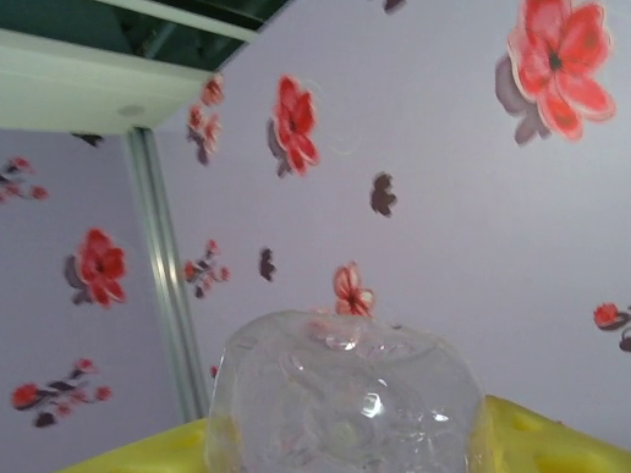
Operator: Can you tell how far point (x=43, y=324) is from the camera? Use millimeters. Just the number.
Robot: 644
Operator: Depth-wise, which is further back, point (x=594, y=246) or point (x=185, y=468)?
Robot: point (x=594, y=246)
Operator: Between point (x=586, y=259) and point (x=440, y=56), what's the distance? Use millimeters. Just the number.
Robot: 212
Operator: Is point (x=220, y=334) or point (x=586, y=259) the nearer one?
Robot: point (x=586, y=259)
Operator: For this image, determine the depth of point (x=319, y=282). Use millimeters. Just the number.
Robot: 542
Operator: how far away is point (x=440, y=56) from the camera in this shot
Use millimeters. Just the number.
Robot: 417
Operator: How far from point (x=220, y=334) is point (x=319, y=282)? Use millimeters. Just the number.
Robot: 220
